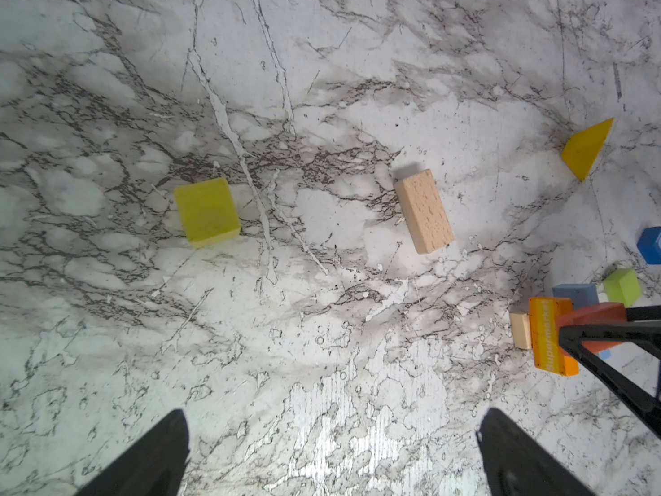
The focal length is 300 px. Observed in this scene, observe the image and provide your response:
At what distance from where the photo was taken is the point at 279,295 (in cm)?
21.1

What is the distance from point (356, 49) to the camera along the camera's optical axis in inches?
9.83

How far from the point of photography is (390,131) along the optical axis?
0.832 feet

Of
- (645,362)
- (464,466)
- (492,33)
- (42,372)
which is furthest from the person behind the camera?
(645,362)

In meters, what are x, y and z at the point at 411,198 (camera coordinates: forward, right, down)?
(0.237, 0.064, -0.036)

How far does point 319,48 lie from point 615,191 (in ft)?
1.194

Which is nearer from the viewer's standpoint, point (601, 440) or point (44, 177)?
point (44, 177)

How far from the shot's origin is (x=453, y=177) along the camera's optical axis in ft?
0.889

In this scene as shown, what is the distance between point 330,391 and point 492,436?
14.7 centimetres

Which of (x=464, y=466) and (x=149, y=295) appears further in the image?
(x=464, y=466)

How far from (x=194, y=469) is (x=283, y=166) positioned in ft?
0.638

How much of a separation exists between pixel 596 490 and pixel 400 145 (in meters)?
0.376

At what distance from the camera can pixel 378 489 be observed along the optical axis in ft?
0.726

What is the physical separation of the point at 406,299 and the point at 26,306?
243 millimetres

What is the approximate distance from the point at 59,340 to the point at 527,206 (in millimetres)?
380

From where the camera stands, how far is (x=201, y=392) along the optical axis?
0.190 metres

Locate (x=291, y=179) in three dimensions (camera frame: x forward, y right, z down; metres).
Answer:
(0.222, -0.028, -0.046)

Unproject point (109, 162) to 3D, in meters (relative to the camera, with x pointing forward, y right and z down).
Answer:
(0.185, -0.135, -0.048)

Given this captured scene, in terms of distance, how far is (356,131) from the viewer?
0.798 feet

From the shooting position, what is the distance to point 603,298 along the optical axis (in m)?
0.324

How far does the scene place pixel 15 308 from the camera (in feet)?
0.539

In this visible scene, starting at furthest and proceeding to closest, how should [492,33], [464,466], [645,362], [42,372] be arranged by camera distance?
[645,362] > [492,33] > [464,466] > [42,372]

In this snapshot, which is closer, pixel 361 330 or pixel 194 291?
pixel 194 291
